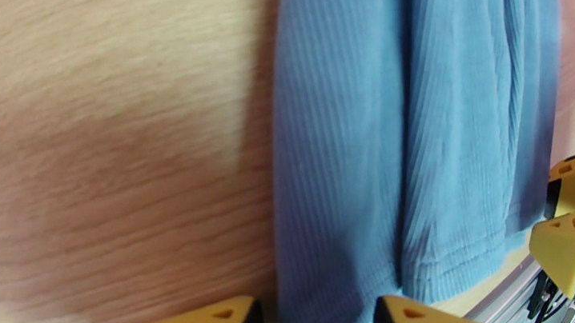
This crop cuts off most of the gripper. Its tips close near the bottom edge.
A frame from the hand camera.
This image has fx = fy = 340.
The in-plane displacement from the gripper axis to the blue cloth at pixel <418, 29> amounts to 2.6 centimetres to the right and 7.3 centimetres up.
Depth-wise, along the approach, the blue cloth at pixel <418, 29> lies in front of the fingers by 2.9 centimetres.
